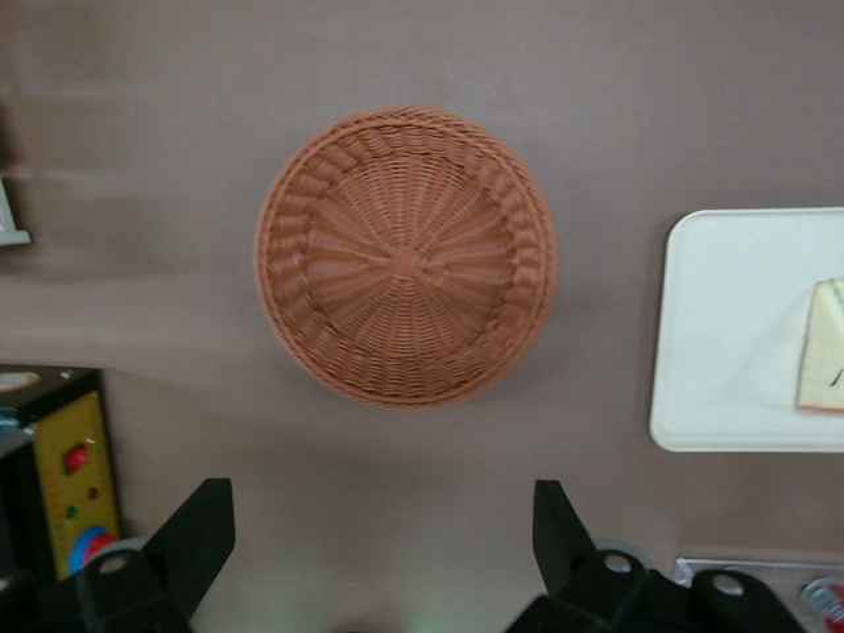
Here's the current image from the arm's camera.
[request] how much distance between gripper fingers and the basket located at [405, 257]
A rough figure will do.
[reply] 0.39 metres
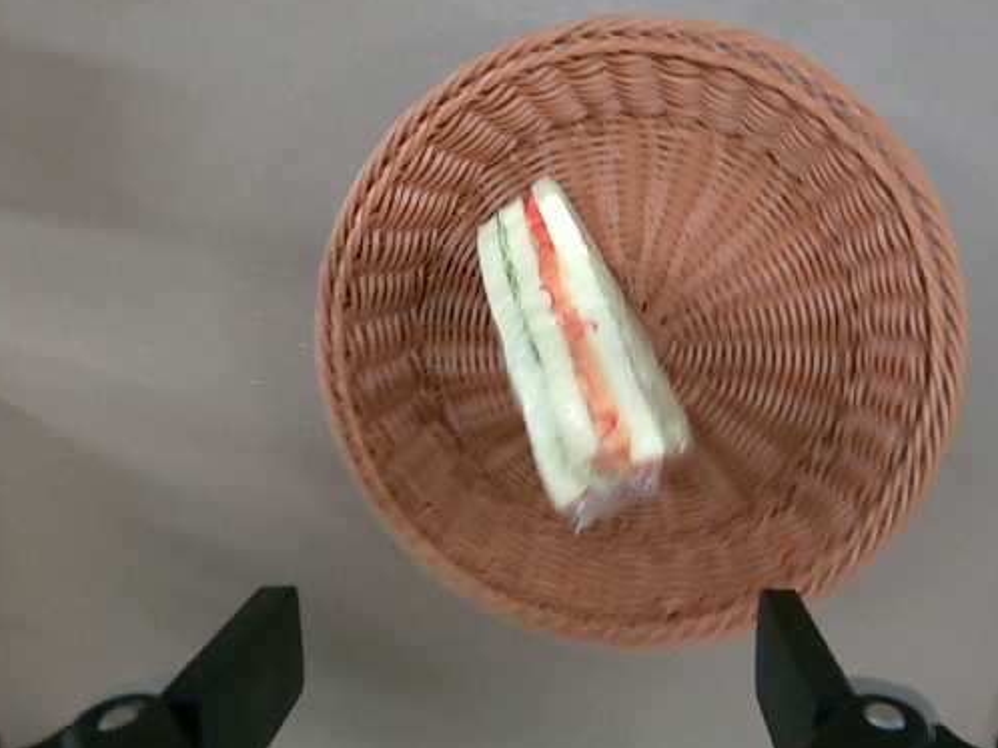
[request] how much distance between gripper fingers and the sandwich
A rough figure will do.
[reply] 0.15 metres
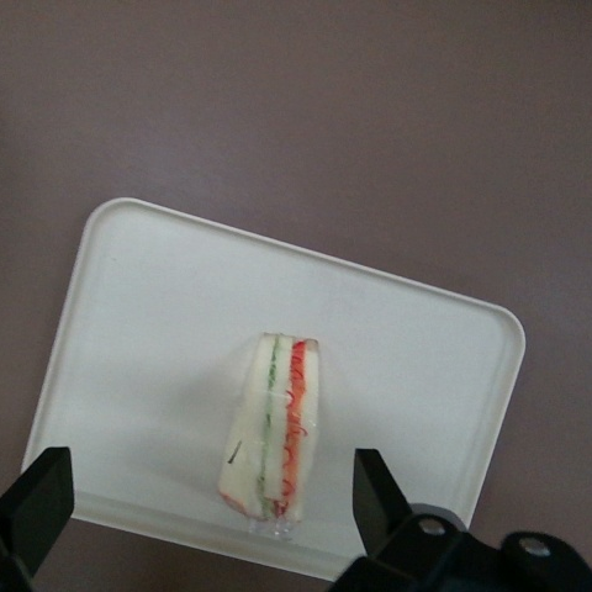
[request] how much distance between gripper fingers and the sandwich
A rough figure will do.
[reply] 0.19 metres
